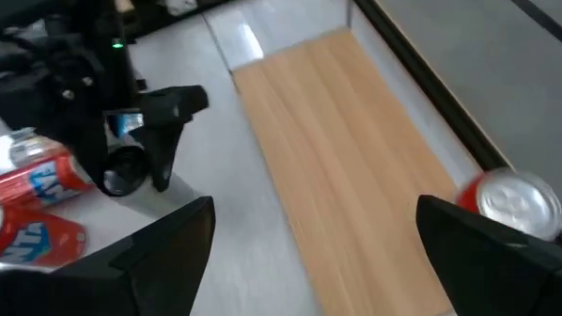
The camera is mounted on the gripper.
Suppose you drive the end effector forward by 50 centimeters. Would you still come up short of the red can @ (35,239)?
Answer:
No.
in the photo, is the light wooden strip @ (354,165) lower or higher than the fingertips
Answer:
Higher.
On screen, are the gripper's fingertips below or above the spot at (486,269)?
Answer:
Above.
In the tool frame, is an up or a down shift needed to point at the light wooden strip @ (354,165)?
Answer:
down
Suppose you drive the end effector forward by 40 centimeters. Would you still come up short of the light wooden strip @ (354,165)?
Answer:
No.
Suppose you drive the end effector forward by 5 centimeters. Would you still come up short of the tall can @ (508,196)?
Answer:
Yes.
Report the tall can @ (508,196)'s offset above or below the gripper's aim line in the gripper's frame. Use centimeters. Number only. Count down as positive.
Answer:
+4.6
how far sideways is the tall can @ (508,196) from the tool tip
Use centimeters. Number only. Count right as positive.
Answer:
+15.4
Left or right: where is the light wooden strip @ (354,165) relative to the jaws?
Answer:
right
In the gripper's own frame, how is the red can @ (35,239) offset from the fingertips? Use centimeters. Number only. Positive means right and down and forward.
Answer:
-30.5, +15.0, +20.2
